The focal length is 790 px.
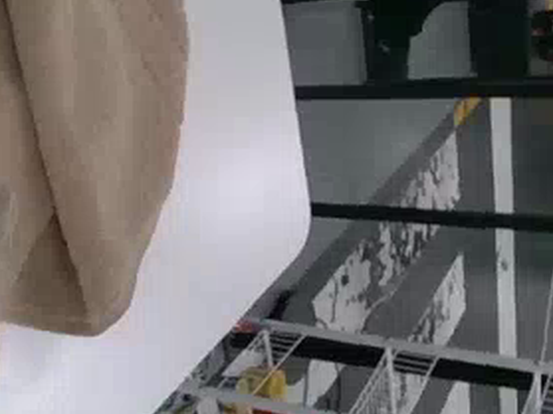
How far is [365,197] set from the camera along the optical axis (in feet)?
10.660

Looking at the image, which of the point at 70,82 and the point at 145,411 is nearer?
the point at 70,82

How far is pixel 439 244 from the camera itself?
4.217 metres

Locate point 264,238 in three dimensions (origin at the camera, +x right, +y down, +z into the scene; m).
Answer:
(-0.012, 0.028, 0.690)

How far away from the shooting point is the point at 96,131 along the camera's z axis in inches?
17.20

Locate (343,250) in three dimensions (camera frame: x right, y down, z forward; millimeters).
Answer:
(255, 171, 3062)

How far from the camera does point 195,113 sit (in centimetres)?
58.8

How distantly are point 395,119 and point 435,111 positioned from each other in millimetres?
593

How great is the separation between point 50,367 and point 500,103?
523.7 centimetres

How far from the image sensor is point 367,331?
3.301 meters

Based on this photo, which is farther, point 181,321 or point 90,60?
point 181,321

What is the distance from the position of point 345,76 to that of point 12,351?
266.9 centimetres

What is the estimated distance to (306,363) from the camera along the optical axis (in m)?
2.688

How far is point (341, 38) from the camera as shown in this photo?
2.973 m

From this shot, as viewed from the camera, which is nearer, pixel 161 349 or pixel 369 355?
pixel 161 349

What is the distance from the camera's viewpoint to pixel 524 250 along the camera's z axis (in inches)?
250.78

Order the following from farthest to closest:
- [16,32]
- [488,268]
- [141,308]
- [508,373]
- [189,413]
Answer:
[488,268]
[508,373]
[189,413]
[141,308]
[16,32]

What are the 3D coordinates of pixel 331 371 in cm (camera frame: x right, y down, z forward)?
(20.4, 62.3, 295.7)

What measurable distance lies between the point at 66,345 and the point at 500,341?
5590mm

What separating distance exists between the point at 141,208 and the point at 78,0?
127 mm

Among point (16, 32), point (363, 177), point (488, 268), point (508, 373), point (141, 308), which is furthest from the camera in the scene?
point (488, 268)

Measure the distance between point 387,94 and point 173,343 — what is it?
1.521 metres

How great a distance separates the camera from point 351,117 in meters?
3.077
